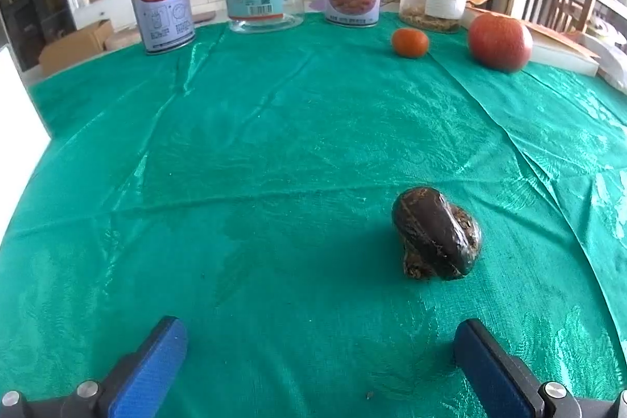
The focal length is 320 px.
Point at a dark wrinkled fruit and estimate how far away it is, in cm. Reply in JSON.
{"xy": [440, 236], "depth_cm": 10.5}
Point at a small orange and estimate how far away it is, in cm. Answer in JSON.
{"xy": [411, 43], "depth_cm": 23.8}
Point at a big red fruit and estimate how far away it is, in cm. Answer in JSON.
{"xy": [500, 43], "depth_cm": 22.5}
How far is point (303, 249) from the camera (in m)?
0.133
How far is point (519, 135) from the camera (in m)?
0.187
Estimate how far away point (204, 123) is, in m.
0.188
